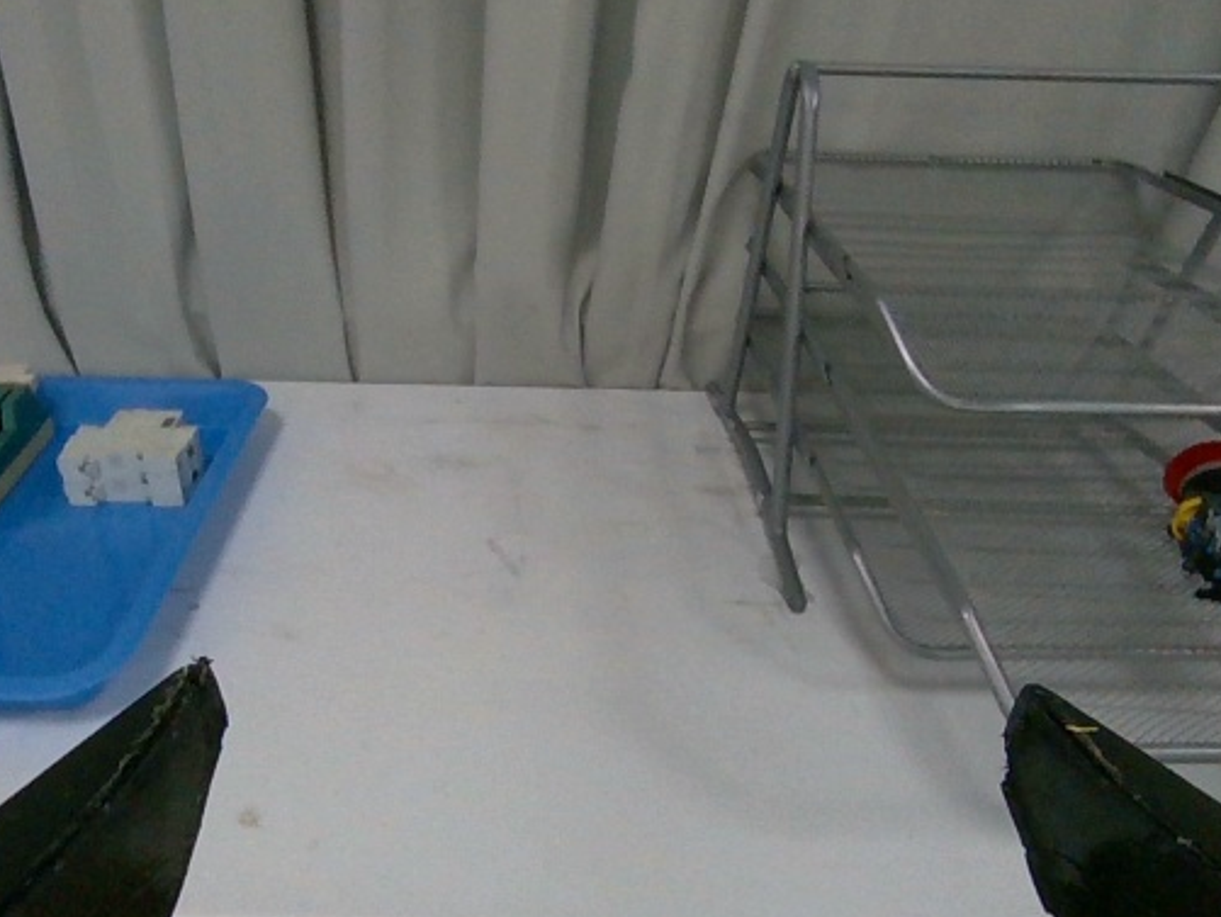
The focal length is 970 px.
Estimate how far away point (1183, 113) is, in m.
0.633
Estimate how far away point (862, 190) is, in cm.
66.5
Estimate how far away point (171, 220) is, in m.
0.675
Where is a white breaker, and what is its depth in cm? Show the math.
Location: (139, 456)
Opposite edges: (59, 457), (200, 457)
Size in pixels = 200 - 59 = 141 px
Real size ~ 8.5 cm
Distance from the camera = focal length * real size / size in pixels = 970 * 8.5 / 141 = 58.5 cm
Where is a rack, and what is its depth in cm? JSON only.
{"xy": [1107, 349], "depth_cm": 71.2}
